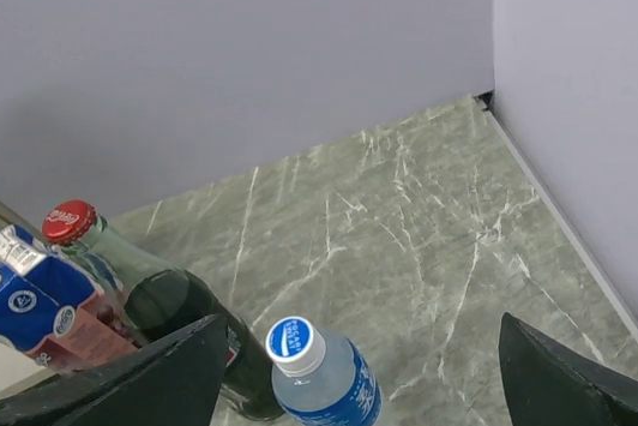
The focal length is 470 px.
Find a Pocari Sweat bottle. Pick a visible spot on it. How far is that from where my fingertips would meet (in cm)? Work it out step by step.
Where the fingertips would meet: at (360, 327), depth ~ 14.9 cm
Pocari Sweat bottle: at (324, 382), depth ~ 28.5 cm
Ahead = object depth - fingertip depth = 28.5 - 14.9 = 13.6 cm
Right of the fingertips ~ -2.6 cm
Down from the fingertips ~ 5.0 cm
Straight-line distance = sqrt(ahead**2 + right**2 + down**2) = sqrt(13.6**2 + (-2.6)**2 + 5.0**2) = 14.7 cm
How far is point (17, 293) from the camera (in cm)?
31.8
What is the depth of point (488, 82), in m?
0.675
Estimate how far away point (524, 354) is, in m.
0.121
